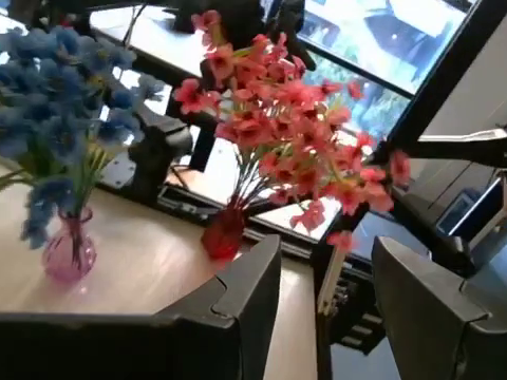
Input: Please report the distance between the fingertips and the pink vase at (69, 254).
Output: 44.8 centimeters
